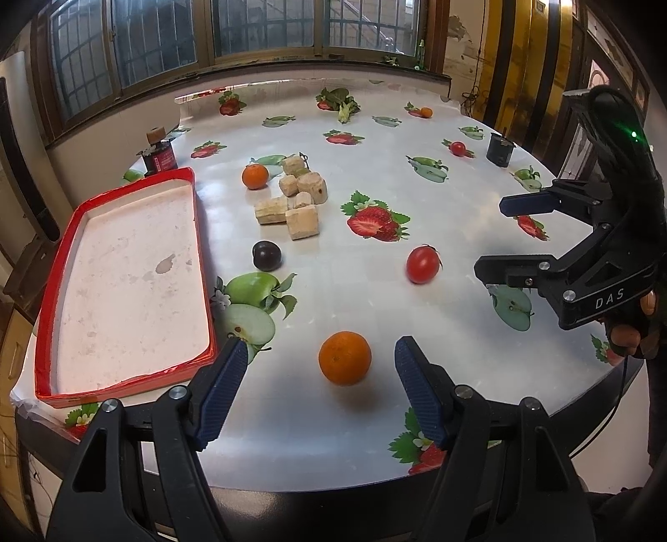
[request] Between the spot at pixel (130,163) and the spot at pixel (296,364), what's closest to the camera?
[reply] The spot at pixel (296,364)
[request] Between the spot at pixel (415,196) and the spot at pixel (514,254), what's closest to the camera?
[reply] The spot at pixel (514,254)
[request] Between the spot at pixel (278,232) and the spot at pixel (160,98), what's closest to the camera?
[reply] The spot at pixel (278,232)
[request] Is the spot at pixel (455,269) in excess of 10 centimetres from the lens? Write 1 for yes and 0 for no.
[reply] 1
[request] Now find how far the spot at pixel (278,232) is from the spot at pixel (415,196). (Unit: centimetres)
[reply] Approx. 19.2 centimetres
[request] How much distance lies between the spot at pixel (455,269) and the spot at pixel (130,163), point to point? (Unit: centimetres)
[reply] Approx. 188.1 centimetres
